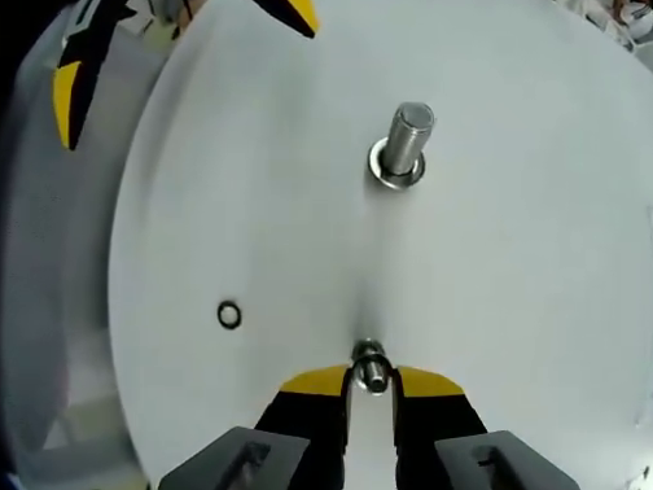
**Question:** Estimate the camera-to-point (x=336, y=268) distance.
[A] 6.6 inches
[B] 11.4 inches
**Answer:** A

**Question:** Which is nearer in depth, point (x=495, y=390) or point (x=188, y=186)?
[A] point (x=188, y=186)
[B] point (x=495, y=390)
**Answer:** B

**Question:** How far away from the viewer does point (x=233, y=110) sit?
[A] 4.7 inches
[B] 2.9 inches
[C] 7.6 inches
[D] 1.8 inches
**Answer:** C

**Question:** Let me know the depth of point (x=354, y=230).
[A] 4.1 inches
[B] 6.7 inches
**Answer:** B

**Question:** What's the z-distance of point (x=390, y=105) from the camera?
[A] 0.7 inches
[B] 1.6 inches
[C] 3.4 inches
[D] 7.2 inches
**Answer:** D

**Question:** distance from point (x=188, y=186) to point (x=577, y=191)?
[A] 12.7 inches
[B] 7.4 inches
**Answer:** A

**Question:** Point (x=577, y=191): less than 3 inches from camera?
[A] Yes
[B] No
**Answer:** B

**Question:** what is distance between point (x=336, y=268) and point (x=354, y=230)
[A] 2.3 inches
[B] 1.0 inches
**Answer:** B

